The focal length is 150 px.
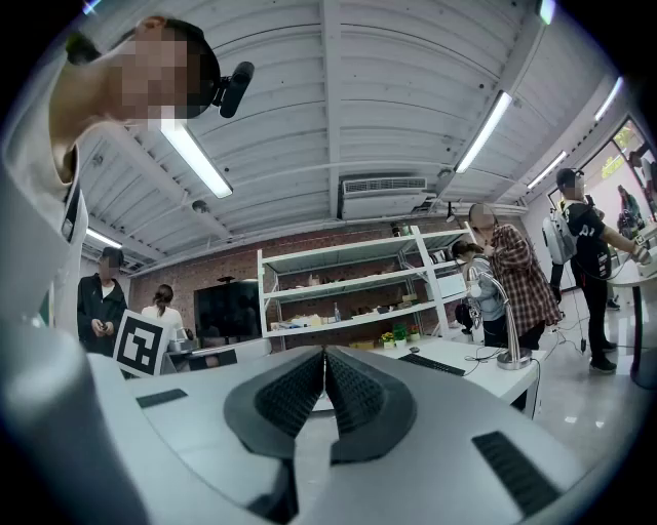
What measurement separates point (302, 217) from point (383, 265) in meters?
1.66

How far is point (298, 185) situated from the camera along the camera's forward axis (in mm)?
2062

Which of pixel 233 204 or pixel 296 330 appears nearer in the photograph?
pixel 296 330

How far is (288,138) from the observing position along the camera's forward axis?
136.8cm

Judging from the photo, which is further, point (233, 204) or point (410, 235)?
point (233, 204)

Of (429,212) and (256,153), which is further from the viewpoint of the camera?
(429,212)

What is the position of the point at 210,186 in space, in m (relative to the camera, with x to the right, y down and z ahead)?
(-1.182, -0.887, 1.303)

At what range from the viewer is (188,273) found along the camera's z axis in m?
2.56

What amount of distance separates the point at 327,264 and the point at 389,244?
92.6cm

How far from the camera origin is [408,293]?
2.21m

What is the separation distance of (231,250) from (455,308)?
13.449ft

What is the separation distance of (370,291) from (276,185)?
2076 millimetres

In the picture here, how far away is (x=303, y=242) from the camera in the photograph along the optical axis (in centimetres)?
259.0

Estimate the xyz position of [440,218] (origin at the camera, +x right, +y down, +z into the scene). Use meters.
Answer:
(2.390, -1.050, 2.644)

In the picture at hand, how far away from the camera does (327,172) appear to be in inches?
75.97

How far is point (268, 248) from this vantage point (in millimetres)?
2596

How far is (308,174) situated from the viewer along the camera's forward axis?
1919mm

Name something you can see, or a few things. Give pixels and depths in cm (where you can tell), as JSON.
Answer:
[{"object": "mouse", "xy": [415, 349]}, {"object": "keyboard", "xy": [436, 364], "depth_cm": 59.3}]
